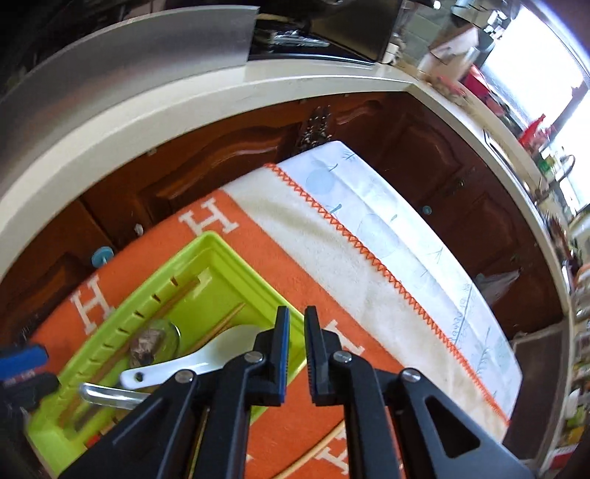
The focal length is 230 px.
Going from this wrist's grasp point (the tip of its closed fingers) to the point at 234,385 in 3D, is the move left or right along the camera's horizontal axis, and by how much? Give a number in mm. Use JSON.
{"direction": "left", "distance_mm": 21}

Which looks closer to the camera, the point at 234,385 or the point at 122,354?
the point at 234,385

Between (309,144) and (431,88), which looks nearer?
(309,144)

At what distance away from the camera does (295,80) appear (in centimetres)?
22.6

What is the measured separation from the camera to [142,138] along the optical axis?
147 millimetres

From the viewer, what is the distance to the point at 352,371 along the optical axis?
0.231 feet

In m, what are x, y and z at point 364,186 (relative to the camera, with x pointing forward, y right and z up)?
(0.306, 0.100, 0.098)

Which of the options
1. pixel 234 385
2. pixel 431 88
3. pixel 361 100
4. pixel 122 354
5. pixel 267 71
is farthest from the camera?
pixel 431 88

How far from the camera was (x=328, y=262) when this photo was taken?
230 millimetres

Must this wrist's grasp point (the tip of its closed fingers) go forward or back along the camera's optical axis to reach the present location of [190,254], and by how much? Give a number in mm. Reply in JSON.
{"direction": "forward", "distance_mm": 27}

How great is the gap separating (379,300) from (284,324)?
0.156m

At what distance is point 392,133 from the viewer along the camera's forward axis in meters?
0.641

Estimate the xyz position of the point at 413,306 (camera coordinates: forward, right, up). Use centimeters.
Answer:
(23.6, 13.9, -6.2)

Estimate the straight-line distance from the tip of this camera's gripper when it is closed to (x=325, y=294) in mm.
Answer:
90

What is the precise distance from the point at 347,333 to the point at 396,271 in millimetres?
105

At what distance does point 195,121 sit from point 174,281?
15.5 centimetres

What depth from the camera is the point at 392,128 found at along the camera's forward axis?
0.631 metres

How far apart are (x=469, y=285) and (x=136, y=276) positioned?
45.3 cm

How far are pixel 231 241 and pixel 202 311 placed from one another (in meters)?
0.072

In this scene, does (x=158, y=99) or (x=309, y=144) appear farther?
(x=309, y=144)

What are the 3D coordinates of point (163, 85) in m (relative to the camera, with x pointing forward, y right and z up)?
(0.158, -0.140, 0.179)

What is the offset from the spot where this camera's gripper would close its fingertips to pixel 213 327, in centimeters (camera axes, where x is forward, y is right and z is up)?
(4.4, -7.0, -2.5)

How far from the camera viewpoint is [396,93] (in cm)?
50.1

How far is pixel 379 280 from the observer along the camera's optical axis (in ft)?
0.781

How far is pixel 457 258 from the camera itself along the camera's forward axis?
0.714 meters

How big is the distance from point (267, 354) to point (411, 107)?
30.50 inches

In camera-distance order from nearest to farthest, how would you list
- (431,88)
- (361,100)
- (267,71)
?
(267,71), (361,100), (431,88)
